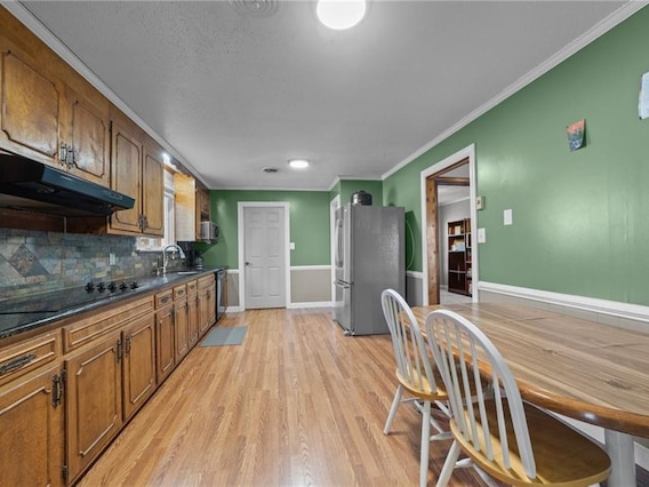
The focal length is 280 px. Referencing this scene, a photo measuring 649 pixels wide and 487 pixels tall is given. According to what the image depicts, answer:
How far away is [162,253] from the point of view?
375 centimetres

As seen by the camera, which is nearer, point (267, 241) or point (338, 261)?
point (338, 261)

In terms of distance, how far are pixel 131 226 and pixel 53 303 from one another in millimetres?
1095

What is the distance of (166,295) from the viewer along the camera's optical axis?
2.52m

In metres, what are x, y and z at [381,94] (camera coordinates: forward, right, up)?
(2.23, 0.45, 1.17)

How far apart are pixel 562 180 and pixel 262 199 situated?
15.3 feet

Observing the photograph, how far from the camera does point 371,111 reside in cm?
251

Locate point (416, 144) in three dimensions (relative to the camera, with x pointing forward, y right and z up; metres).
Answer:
(3.38, 1.10, 1.18)

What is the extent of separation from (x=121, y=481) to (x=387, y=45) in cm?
276

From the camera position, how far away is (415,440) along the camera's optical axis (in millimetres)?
1714

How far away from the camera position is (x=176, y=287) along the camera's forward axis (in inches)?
110

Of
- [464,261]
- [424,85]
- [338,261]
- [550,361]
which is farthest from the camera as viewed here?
[464,261]

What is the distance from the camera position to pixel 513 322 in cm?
148

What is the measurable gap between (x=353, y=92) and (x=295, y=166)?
6.63ft

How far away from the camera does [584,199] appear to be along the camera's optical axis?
1672 millimetres

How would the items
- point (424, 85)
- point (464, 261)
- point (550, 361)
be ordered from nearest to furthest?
point (550, 361) < point (424, 85) < point (464, 261)

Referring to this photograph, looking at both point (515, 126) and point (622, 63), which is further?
point (515, 126)

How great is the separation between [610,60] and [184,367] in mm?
3918

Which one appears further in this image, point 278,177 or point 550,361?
point 278,177

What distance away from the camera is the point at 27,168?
129cm

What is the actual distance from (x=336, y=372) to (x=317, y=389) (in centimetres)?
37

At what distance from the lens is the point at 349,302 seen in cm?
382

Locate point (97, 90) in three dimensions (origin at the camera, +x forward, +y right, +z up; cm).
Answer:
(205, -163, 110)
